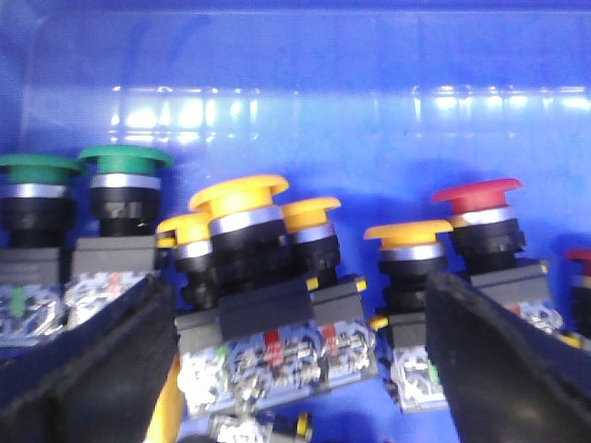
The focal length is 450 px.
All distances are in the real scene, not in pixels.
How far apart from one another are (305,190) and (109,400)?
154 mm

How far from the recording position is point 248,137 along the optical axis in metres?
0.23

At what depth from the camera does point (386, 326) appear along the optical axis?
0.628 feet

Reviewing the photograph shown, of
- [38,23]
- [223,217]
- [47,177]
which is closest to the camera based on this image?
[223,217]

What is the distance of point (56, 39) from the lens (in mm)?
231

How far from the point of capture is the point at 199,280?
0.19 metres

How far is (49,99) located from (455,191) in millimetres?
199

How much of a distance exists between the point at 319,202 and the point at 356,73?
0.08m

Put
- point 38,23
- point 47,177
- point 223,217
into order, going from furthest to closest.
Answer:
point 38,23, point 47,177, point 223,217

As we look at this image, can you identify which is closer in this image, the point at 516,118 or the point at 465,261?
the point at 465,261

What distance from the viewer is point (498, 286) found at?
19.0 centimetres

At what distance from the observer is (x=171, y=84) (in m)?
0.23

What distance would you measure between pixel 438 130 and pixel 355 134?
0.04 metres

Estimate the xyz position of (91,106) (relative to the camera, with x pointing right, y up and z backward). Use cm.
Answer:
(-10.1, 4.7, -22.6)

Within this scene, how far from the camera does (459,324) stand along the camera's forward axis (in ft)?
0.31

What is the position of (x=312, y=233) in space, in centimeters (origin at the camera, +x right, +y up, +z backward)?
(0.7, -1.3, -18.9)

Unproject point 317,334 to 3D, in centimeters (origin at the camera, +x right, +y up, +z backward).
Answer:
(0.7, -4.6, -15.8)

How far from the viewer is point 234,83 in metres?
0.23

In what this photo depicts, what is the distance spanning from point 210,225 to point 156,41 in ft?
0.39

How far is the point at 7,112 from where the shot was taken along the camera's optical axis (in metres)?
0.21

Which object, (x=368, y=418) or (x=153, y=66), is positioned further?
(x=153, y=66)

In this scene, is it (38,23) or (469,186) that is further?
(38,23)

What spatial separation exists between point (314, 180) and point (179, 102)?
0.08 metres
